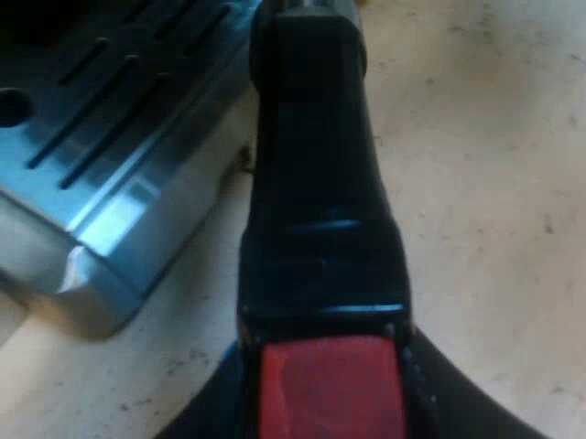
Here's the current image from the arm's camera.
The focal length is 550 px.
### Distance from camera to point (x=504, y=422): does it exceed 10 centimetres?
No.

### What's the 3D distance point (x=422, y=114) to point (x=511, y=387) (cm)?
approx 15.1 centimetres

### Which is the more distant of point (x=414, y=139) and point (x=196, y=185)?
Point (x=414, y=139) is farther.

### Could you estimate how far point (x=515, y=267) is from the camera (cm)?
Roughly 28.0 centimetres.

